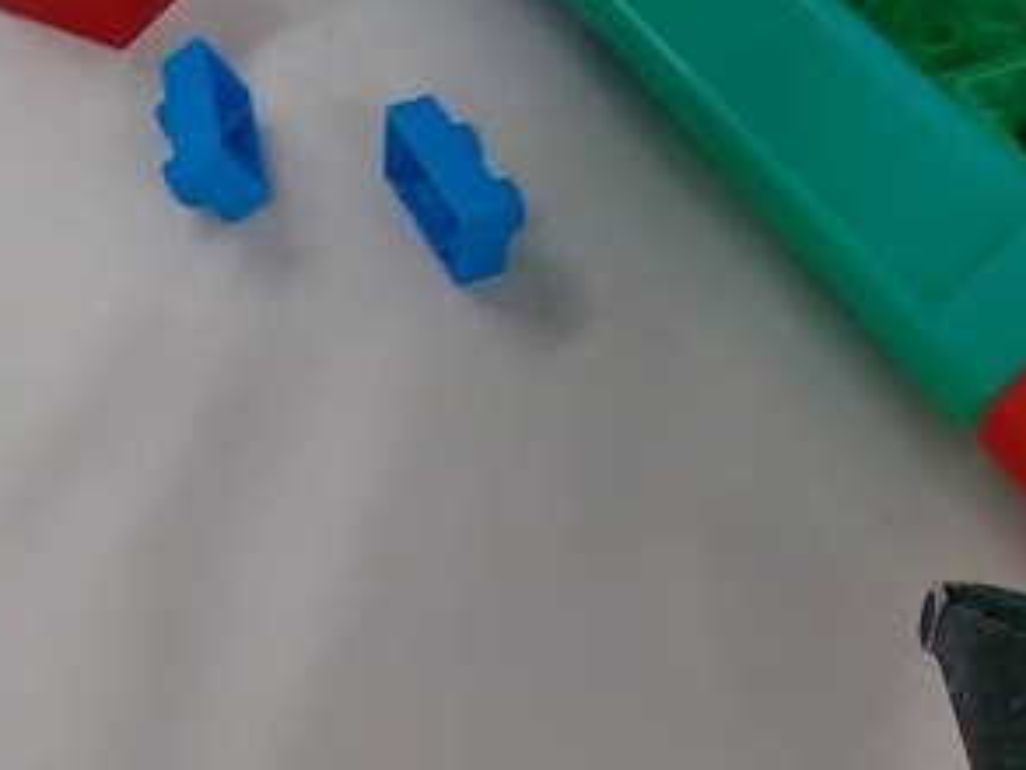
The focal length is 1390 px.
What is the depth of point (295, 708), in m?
0.181
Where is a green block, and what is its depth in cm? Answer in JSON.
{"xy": [901, 208], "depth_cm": 19.3}
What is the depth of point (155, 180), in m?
0.242
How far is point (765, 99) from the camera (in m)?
0.208
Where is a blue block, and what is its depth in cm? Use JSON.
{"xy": [467, 211], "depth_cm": 21.9}
